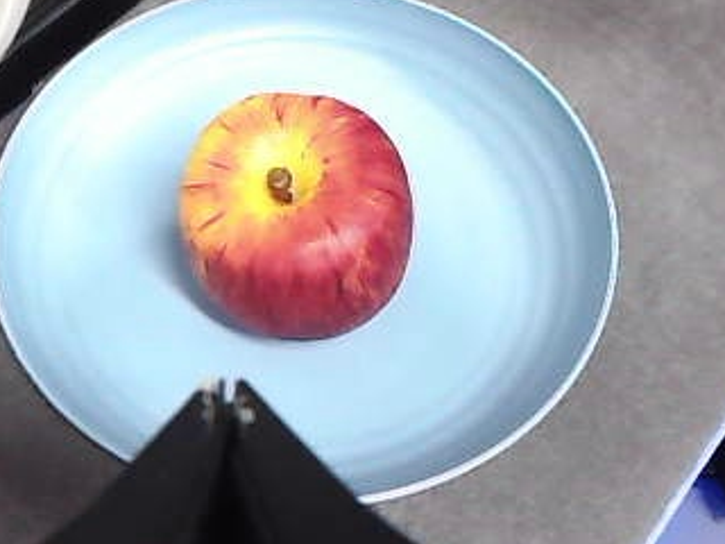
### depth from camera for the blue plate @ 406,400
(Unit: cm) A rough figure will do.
31 cm

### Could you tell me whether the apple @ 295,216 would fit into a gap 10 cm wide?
Yes

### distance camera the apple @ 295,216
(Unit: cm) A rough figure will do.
28 cm

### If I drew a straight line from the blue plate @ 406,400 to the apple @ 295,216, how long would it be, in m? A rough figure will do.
0.07 m

